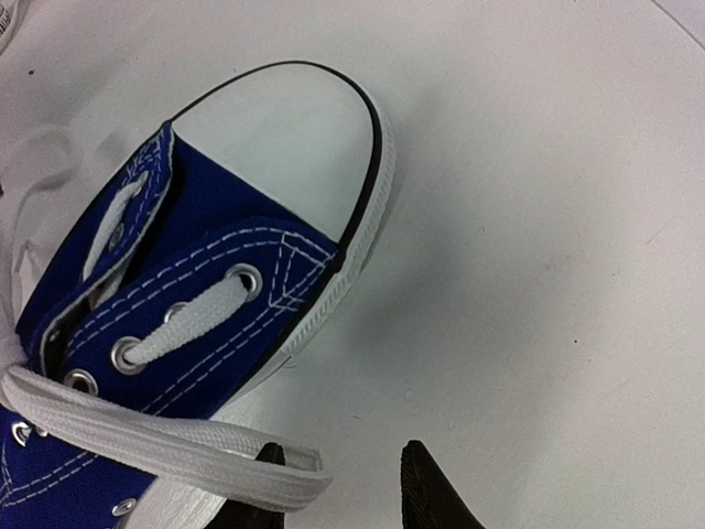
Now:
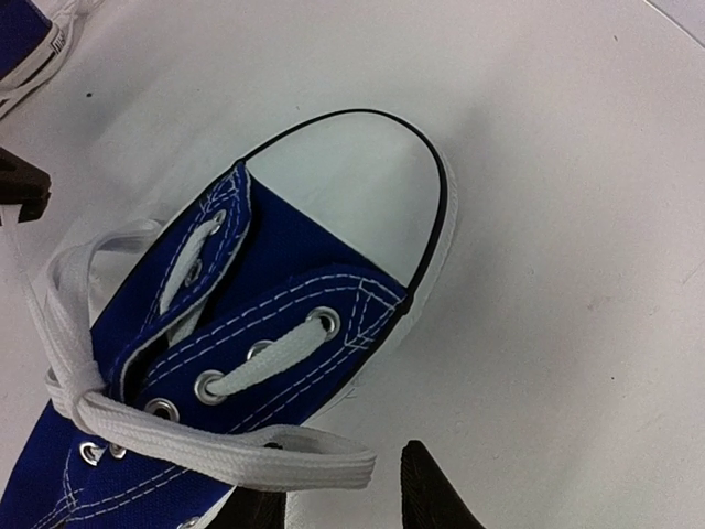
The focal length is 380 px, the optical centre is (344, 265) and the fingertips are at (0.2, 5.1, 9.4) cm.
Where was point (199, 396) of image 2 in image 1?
[117, 365]
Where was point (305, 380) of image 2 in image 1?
[228, 345]
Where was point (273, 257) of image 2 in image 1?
[193, 214]
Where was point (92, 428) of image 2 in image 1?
[14, 406]
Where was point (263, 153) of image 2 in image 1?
[190, 112]
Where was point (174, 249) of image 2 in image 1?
[101, 214]
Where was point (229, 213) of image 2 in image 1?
[151, 173]
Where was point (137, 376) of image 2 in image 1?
[58, 347]
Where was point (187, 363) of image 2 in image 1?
[103, 330]
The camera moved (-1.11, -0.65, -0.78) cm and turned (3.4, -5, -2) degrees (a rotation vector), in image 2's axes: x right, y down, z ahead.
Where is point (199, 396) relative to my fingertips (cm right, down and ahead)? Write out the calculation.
Match in image 1: (117, 365)
Lens distortion: too large to triangulate
Depth ≈ 8.7 cm
Right of the camera ≈ -3.6 cm
Down from the camera ≈ 3.3 cm
From the fingertips = (right, down, depth) − fingertips = (-3.6, 3.3, 8.7) − (0.2, 5.1, 9.4) = (-3.8, -1.8, -0.7) cm
Between the fingers? no
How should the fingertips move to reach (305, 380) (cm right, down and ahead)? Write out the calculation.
Match in image 1: (228, 345)
Lens distortion: too large to triangulate
Depth ≈ 9.8 cm
Right of the camera = (x − centre x) × depth ÷ focal length = (305 − 344) × 9.8 ÷ 380 = -1.0 cm
Down from the camera = (y − centre y) × depth ÷ focal length = (380 − 265) × 9.8 ÷ 380 = 3.0 cm
From the fingertips = (right, down, depth) − fingertips = (-1.0, 3.0, 9.8) − (0.2, 5.1, 9.4) = (-1.2, -2.1, 0.4) cm
Between the fingers? maybe
